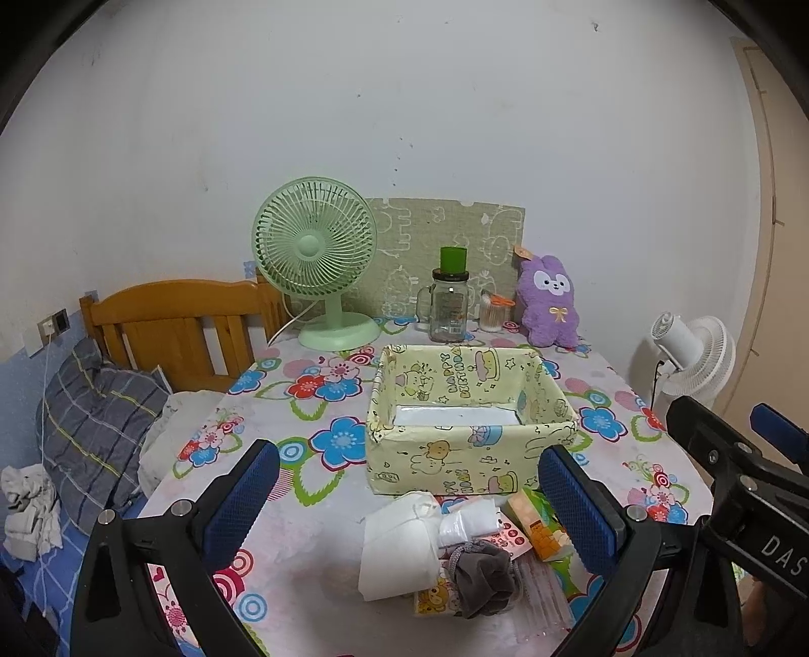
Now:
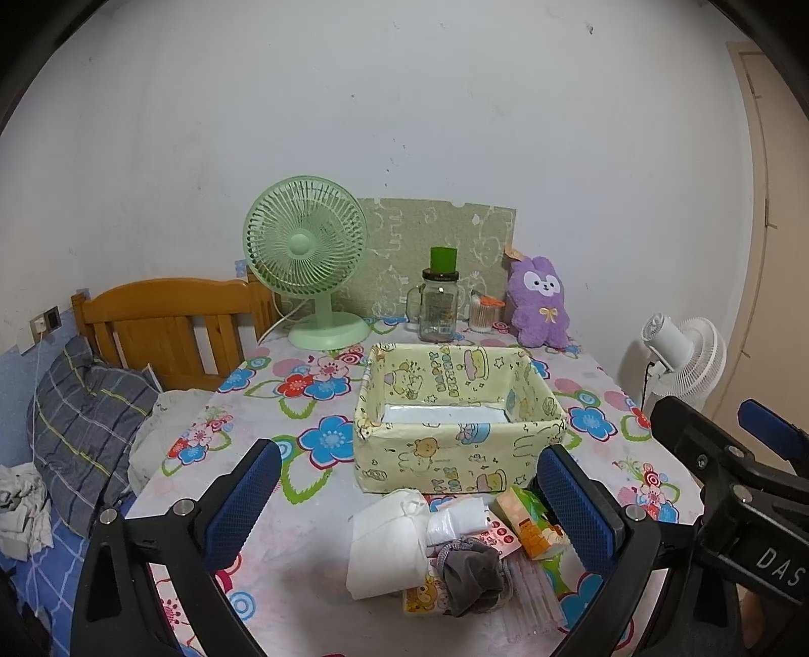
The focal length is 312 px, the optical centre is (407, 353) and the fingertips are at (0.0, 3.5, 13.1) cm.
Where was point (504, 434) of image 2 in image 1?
[516, 437]
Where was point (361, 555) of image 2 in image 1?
[372, 557]
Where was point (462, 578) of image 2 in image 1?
[474, 580]
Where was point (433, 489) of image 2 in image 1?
[444, 491]
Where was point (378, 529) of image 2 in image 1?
[390, 532]
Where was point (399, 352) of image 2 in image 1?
[411, 353]
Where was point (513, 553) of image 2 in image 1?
[524, 555]
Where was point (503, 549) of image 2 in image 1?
[514, 551]
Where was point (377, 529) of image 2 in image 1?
[389, 532]
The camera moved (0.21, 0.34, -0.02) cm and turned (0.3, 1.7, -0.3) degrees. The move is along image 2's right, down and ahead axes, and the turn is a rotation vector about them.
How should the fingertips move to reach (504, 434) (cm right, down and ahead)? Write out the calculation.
In image 1: (516, 437)
Lens distortion: small
With the camera's turn undone = (516, 437) rotated by (-0.3, -1.7, 0.3) degrees = (505, 438)
Disparity in y = 438 - 434 = 4 px, too small to triangulate
Estimated depth ≈ 25.4 cm
Right of the camera ≈ 8.4 cm
Down from the camera ≈ 7.1 cm
Offset = (right, down, depth) - fingertips = (8.4, 7.1, 25.4) - (0.0, 3.5, 13.1) = (8.4, 3.6, 12.3) cm
Between the fingers? no
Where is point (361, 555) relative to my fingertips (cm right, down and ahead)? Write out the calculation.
In image 1: (372, 557)
Lens distortion: too large to triangulate
Estimated depth ≈ 19.7 cm
Right of the camera ≈ -3.5 cm
Down from the camera ≈ 15.2 cm
Offset = (right, down, depth) - fingertips = (-3.5, 15.2, 19.7) - (0.0, 3.5, 13.1) = (-3.5, 11.7, 6.6) cm
Between the fingers? no
